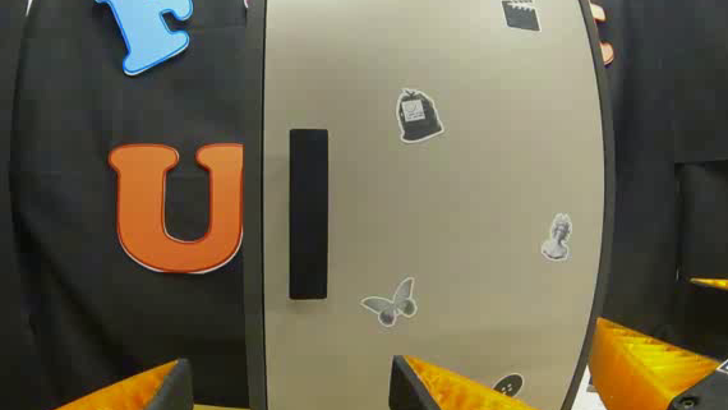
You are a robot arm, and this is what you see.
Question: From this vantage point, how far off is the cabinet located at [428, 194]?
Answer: Roughly 36.4 centimeters

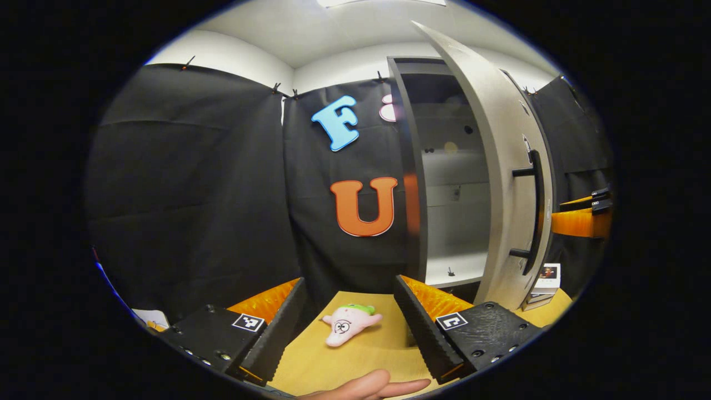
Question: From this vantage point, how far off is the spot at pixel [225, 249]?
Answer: Roughly 56.7 centimeters

